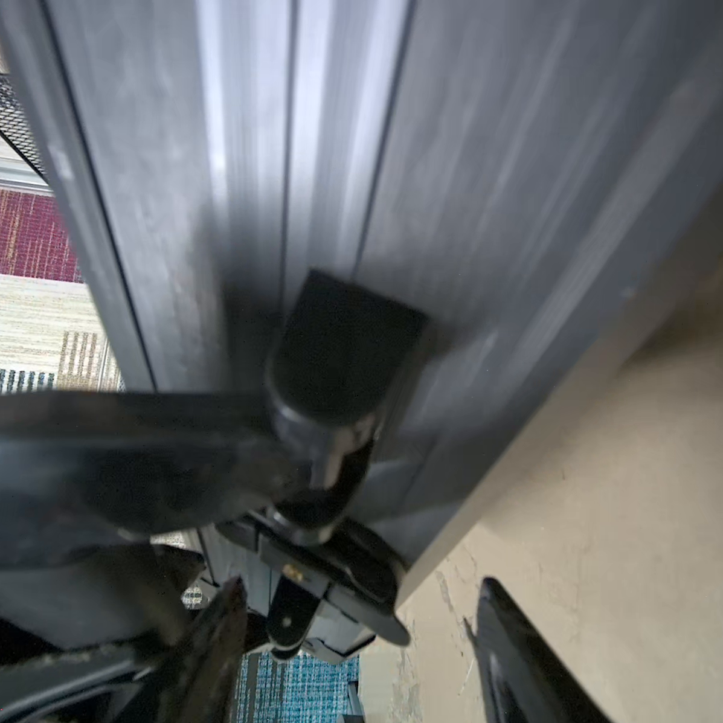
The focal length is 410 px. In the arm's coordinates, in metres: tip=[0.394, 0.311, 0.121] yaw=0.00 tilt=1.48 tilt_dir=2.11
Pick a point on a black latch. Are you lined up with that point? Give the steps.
Black latch: at (333, 591)
Spot straight below the gripper: (362, 591)
Error right in the picture ≈ -0.006 m
Error up in the picture ≈ 0.001 m
Picture right, in the arm's axes = (cos(yaw), sin(yaw)) = (cos(0.00), sin(0.00)) = (1.000, 0.000)
Picture up, in the arm's axes = (-sin(yaw), cos(yaw)) = (0.000, 1.000)
Move = error right × picture right + error up × picture up = -0.006 × (1.000, 0.000) + 0.001 × (0.000, 1.000) = (-0.006, 0.001) m
Target = tip + move = (0.394, 0.311) + (-0.006, 0.001) = (0.388, 0.312) m
Length of the move = √((-0.006)² + 0.001²) = 0.006 m
Lined up (within 0.02 m)? 0.006 < 0.02, so yes
